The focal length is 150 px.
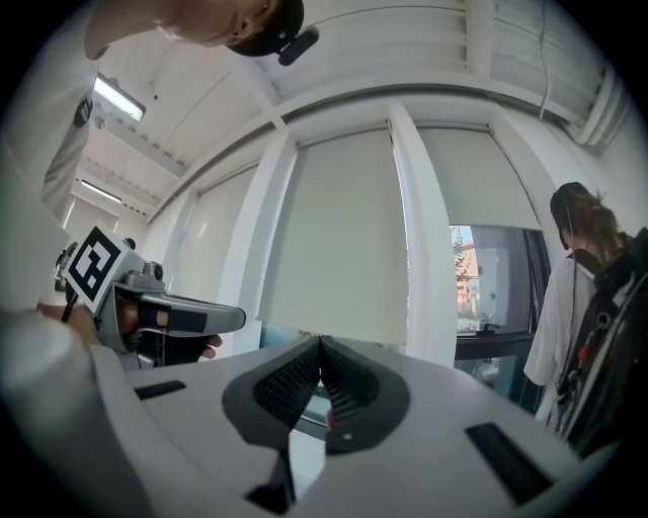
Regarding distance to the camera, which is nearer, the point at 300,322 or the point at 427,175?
the point at 427,175

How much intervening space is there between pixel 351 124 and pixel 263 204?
2.998 ft

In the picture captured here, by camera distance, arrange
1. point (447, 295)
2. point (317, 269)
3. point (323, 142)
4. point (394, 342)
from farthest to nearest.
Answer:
point (323, 142) > point (317, 269) > point (394, 342) > point (447, 295)

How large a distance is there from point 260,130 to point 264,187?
0.883 m

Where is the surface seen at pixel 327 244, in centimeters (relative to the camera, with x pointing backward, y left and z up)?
(-75.6, -1.7, 8.0)

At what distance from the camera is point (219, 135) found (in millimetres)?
1119

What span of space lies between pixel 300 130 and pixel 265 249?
1029 mm

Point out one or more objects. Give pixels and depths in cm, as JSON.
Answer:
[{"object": "matte roller blind", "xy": [339, 234], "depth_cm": 75.0}]

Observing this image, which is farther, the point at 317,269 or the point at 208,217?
the point at 208,217

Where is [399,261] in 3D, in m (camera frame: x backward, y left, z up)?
(-0.612, -0.320, -0.005)

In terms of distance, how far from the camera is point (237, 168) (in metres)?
1.416

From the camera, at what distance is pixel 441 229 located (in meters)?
0.415

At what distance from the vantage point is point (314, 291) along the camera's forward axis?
0.707 meters

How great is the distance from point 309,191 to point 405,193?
0.561 metres

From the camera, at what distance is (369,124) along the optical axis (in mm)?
906

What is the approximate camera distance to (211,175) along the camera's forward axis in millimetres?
1511

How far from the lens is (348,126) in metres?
0.951

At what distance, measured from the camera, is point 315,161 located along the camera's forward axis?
99.3cm
